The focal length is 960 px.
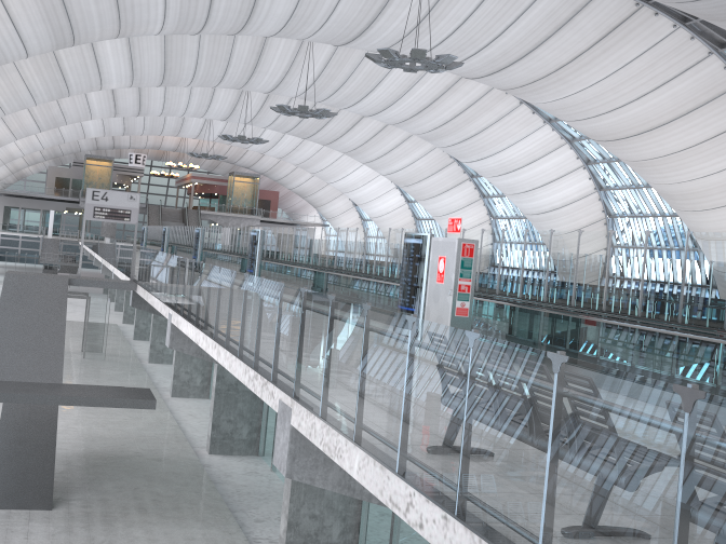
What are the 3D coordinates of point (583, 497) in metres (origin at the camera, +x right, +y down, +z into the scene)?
(0.96, 0.98, 4.25)

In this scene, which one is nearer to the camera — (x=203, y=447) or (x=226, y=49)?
(x=203, y=447)

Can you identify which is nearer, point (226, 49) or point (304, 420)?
point (304, 420)

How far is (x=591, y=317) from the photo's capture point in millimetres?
13020

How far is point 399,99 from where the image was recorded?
208ft

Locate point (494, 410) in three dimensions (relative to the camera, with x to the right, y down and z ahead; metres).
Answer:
(0.69, 0.74, 5.14)

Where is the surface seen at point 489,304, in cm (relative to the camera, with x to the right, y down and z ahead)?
(211, 55, 1607)

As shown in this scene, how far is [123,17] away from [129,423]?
18911 millimetres

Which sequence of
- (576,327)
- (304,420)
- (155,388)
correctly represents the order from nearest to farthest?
(304,420)
(576,327)
(155,388)

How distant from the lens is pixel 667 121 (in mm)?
48375

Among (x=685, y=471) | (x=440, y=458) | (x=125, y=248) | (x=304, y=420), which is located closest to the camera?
(x=685, y=471)

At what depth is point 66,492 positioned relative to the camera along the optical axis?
75.6 feet

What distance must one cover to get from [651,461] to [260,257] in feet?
84.1

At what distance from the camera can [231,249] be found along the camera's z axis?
158 feet

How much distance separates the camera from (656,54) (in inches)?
1764

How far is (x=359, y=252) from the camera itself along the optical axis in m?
28.1

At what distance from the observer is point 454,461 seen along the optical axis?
18.3ft

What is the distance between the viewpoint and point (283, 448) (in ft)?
30.9

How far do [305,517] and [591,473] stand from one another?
1627cm

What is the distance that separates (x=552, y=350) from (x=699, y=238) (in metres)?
2.57

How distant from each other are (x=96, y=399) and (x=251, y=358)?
32.5ft

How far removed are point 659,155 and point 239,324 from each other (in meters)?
43.2

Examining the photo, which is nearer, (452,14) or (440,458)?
(440,458)
